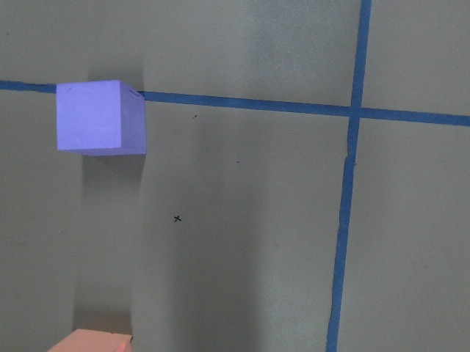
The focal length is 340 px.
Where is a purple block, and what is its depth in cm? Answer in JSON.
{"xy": [101, 113], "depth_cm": 29.7}
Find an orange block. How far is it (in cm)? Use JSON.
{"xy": [82, 340], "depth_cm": 33.2}
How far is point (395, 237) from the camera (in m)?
0.328
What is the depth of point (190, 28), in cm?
35.3
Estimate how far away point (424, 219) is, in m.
0.326
